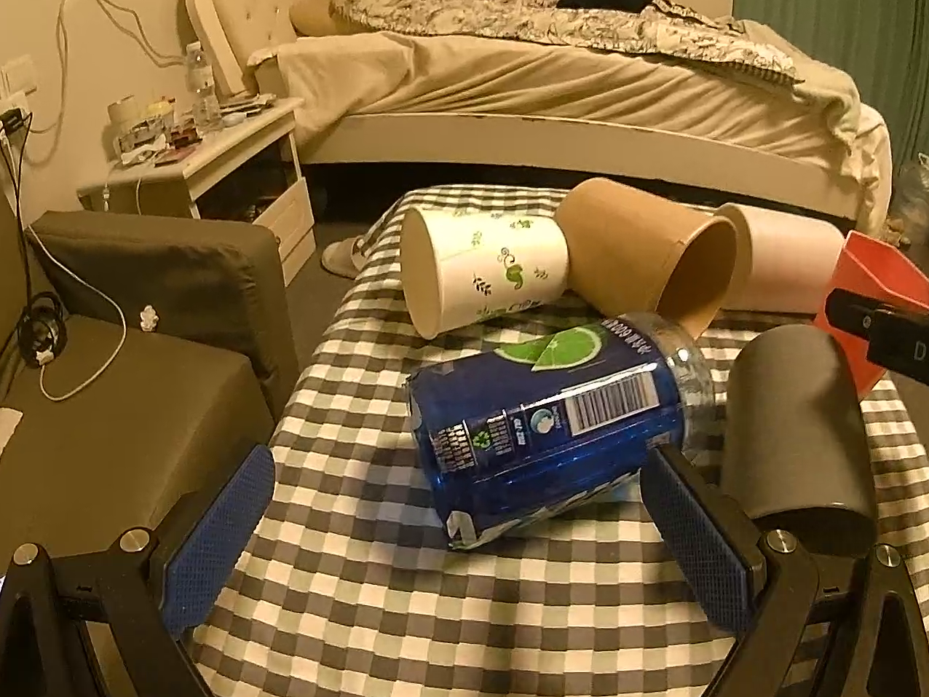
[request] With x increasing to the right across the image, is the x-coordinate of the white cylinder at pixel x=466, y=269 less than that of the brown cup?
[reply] yes
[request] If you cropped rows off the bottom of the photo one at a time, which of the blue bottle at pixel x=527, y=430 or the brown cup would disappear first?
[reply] the blue bottle
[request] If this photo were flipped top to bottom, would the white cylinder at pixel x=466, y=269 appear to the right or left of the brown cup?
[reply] left
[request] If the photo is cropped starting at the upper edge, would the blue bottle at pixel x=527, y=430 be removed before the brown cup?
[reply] no
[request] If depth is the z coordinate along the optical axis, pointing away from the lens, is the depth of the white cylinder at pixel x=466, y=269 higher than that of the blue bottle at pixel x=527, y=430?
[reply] yes
